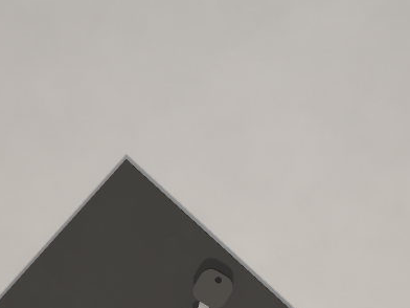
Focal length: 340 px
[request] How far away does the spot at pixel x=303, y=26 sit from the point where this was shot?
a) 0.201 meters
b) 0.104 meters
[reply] a
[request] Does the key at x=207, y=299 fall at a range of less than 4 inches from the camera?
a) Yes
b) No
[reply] b
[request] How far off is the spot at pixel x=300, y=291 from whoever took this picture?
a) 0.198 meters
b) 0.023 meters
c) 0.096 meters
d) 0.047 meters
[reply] a
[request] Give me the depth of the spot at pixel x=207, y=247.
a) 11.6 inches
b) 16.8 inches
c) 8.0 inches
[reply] c
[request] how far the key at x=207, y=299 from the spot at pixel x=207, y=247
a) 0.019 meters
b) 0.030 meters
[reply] b
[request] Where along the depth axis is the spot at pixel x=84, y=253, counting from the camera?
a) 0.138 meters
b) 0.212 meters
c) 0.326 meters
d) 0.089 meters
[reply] b
